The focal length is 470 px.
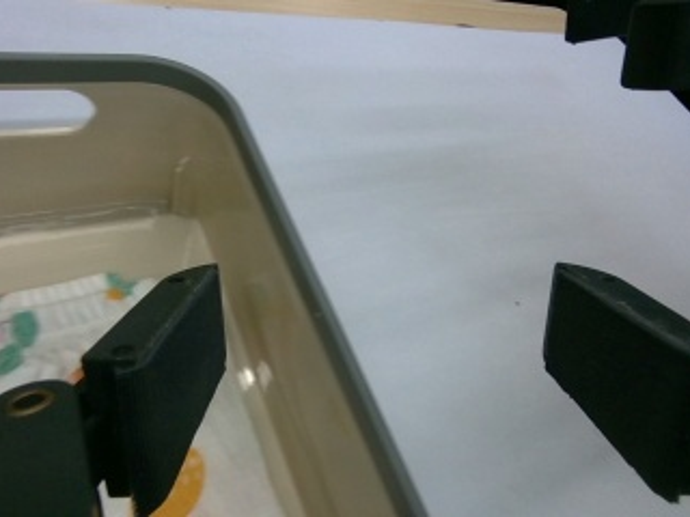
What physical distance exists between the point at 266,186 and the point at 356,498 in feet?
0.395

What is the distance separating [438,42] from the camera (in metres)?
0.480

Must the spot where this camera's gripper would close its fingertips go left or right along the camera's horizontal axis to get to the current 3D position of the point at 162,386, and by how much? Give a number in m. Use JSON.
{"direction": "left", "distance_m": 0.036}

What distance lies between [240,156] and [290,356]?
0.288 ft

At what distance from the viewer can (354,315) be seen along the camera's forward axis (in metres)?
0.273

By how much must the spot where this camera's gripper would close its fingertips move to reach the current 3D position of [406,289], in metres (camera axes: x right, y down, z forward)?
(0.028, 0.012, 0.183)

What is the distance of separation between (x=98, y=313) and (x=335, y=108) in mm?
241

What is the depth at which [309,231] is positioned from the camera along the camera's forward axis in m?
0.295

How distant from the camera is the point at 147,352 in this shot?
0.205ft

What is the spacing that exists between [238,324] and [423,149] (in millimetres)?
218

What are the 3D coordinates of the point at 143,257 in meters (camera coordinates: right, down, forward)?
(-0.106, -0.001, 0.246)

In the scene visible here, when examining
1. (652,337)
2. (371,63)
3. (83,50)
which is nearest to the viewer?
(652,337)

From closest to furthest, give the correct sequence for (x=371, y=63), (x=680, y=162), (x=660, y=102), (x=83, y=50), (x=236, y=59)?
(x=83, y=50) < (x=236, y=59) < (x=371, y=63) < (x=680, y=162) < (x=660, y=102)

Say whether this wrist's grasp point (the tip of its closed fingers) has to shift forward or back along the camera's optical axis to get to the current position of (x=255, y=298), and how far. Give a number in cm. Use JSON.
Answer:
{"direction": "forward", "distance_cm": 10.1}

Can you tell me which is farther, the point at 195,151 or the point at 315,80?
the point at 315,80

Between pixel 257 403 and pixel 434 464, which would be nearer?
pixel 257 403

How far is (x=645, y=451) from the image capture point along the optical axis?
0.073 meters

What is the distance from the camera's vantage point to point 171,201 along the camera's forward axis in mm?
262

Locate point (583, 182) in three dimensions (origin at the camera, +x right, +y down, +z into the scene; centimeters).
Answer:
(22.2, -7.1, 43.2)

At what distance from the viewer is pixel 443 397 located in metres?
0.264

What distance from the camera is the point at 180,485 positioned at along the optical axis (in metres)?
0.186

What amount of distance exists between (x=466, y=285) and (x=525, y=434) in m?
0.098

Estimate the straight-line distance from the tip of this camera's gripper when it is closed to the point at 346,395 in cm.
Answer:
5.6

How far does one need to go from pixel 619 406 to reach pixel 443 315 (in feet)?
0.713

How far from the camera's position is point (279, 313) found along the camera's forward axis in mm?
192

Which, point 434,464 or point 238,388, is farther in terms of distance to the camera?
point 434,464

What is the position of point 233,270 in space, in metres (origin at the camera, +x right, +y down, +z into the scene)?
(-0.055, 0.006, 0.234)
